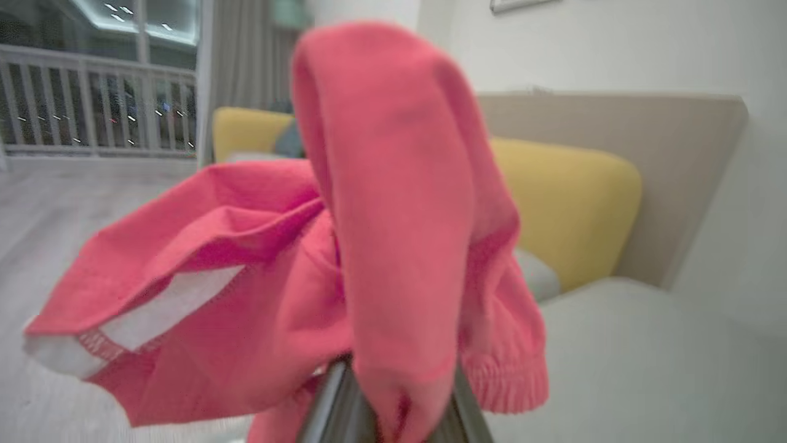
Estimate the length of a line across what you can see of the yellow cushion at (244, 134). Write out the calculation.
Physical size ≈ 53.7 cm
Edges: (213, 134), (279, 134)
Size in pixels = 279 - 213 = 66 px
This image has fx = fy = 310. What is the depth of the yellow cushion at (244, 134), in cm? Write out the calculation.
Depth = focal length × physical size / size in pixels = 310 × 53.7 / 66 = 252.2 cm
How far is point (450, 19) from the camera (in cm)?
223.8
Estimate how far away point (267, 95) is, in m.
3.517
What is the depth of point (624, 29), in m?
1.388
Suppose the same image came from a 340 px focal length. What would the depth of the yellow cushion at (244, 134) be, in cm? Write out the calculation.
Depth = focal length × physical size / size in pixels = 340 × 53.7 / 66 = 276.6 cm
